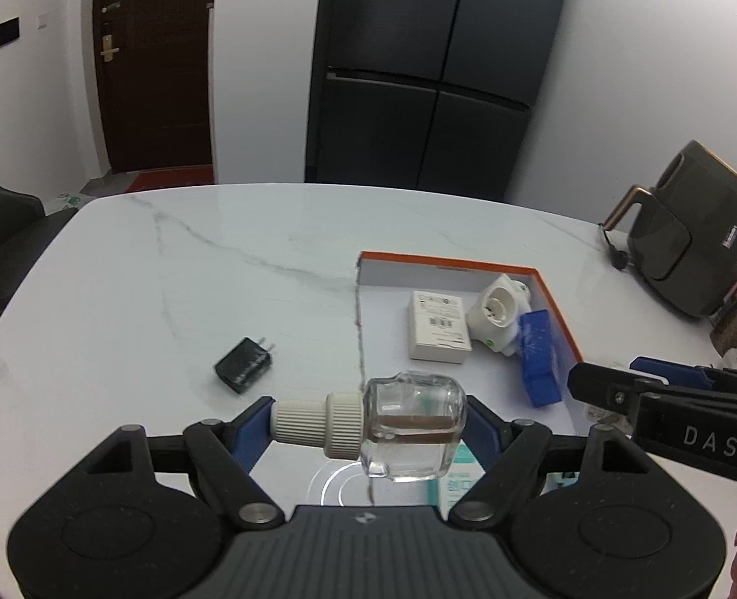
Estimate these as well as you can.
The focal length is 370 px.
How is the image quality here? The picture is fairly soft and slightly hazy, with even indoor light.
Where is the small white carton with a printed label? In the orange-rimmed tray
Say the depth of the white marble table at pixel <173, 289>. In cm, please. about 38.4 cm
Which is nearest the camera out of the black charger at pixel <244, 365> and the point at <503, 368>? the black charger at pixel <244, 365>
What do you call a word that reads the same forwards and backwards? It is called a palindrome.
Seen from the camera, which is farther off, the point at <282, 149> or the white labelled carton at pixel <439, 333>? the point at <282, 149>
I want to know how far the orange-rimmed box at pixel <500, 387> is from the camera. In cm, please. about 34.8 cm
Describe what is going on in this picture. A black gripper holds a small clear bottle with a cream-coloured cap above a white marble-patterned table. On the table are a black plug-in charger and a white tray with an orange rim holding a few small items. A dark fridge and a dark brown door are in the background.
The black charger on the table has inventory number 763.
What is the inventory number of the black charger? 763
